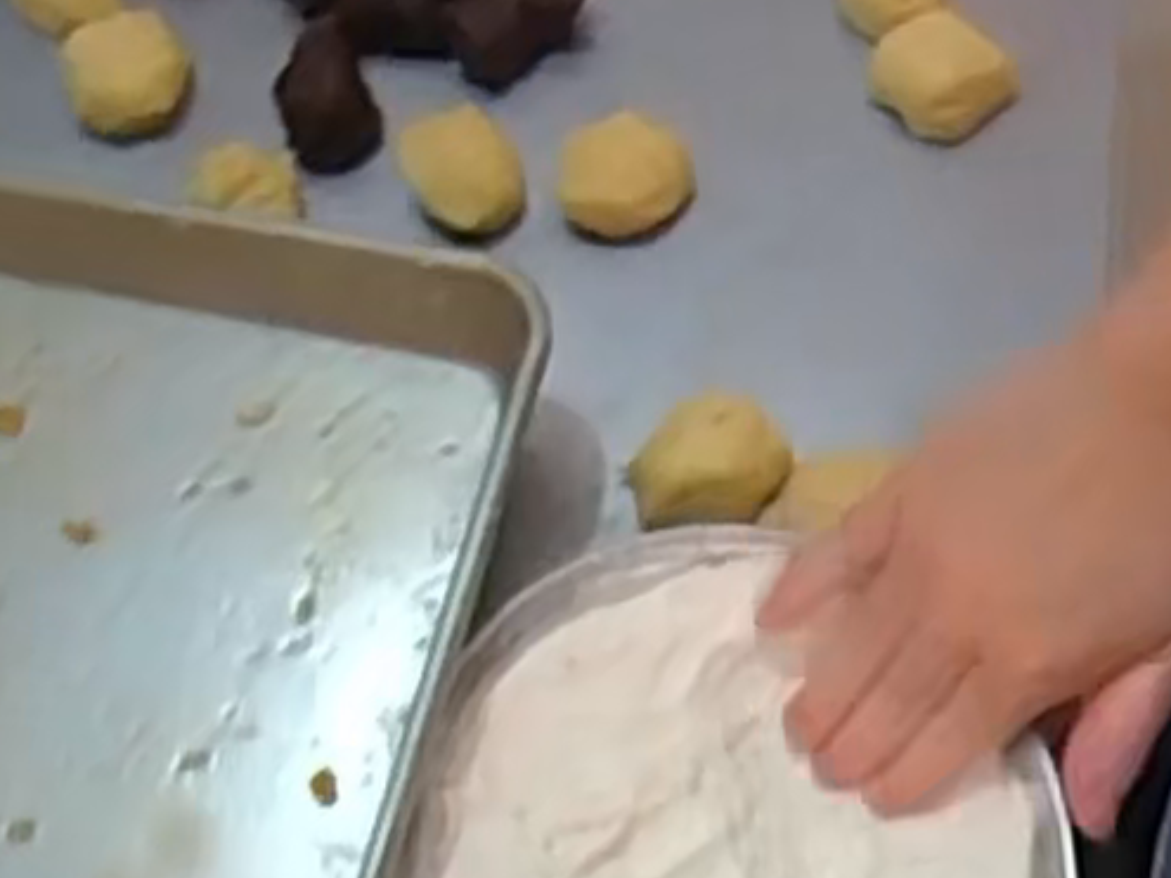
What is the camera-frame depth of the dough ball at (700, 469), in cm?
61.2
